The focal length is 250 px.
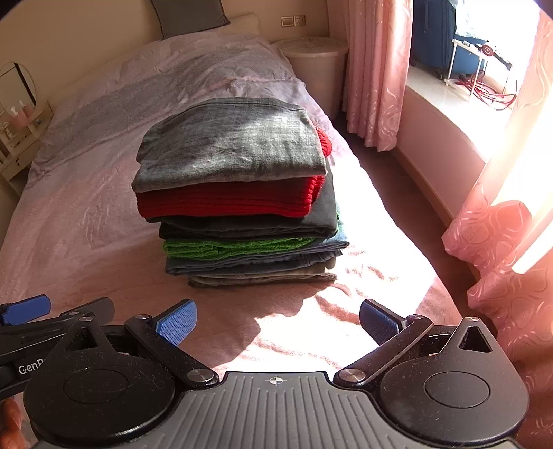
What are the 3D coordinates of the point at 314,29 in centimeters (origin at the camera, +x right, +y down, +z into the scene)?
(31.6, -174.6, 157.5)

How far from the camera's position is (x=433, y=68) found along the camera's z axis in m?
1.123

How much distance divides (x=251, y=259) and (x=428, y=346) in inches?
13.84

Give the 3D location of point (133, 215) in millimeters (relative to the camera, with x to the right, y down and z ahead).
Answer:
(-357, -68, 582)

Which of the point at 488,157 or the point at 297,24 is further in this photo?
the point at 297,24

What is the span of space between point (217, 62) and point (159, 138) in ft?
3.123

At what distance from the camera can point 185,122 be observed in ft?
1.260

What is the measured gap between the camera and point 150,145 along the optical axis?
0.399 m

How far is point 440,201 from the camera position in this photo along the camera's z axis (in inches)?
44.87

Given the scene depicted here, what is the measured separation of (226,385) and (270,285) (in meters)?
0.374

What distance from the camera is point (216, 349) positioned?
0.383m

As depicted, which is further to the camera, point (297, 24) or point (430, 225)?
point (297, 24)

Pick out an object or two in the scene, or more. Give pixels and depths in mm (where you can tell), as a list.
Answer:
- low window ledge [449,137]
- floor [397,193]: 1309 mm

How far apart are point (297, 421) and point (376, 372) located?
0.028 meters

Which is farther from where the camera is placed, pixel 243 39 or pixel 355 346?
pixel 243 39

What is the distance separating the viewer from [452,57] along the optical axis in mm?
919

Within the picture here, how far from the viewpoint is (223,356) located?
1.220 ft

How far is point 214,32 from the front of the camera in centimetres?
120.9
